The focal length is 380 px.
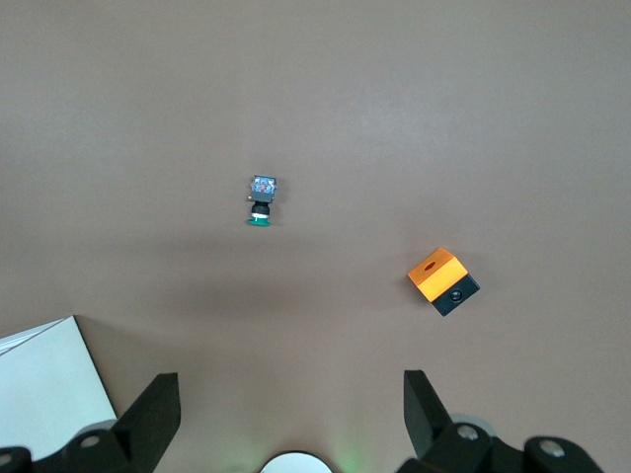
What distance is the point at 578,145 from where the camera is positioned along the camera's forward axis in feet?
1.976

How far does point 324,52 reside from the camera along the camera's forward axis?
590mm

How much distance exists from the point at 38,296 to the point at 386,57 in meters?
0.717

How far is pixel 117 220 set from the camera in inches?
25.39

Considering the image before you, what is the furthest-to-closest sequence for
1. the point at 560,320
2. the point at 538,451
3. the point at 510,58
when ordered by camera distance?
1. the point at 560,320
2. the point at 510,58
3. the point at 538,451

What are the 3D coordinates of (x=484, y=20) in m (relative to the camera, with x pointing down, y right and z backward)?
(-0.328, 0.256, -0.574)

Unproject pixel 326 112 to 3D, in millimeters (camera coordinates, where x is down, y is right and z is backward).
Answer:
(-197, 17, -605)

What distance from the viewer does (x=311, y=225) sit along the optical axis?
0.637 meters

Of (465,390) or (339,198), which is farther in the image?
(465,390)

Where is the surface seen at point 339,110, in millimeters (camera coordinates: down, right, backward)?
(-200, 37, -604)

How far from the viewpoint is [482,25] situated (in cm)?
57.6

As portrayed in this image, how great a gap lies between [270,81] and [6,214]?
1.649 ft

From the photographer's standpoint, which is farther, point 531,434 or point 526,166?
point 531,434

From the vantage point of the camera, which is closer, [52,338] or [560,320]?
[52,338]

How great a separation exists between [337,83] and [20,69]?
50.5 cm

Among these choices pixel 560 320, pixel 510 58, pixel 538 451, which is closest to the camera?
pixel 538 451

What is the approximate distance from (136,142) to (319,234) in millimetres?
334

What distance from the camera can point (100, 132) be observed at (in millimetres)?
621

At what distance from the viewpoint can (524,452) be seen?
0.325ft

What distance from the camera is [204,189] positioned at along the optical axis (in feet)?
2.072

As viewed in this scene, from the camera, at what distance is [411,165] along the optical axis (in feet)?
2.020

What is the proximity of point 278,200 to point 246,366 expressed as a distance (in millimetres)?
304

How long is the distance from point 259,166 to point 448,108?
31.5cm
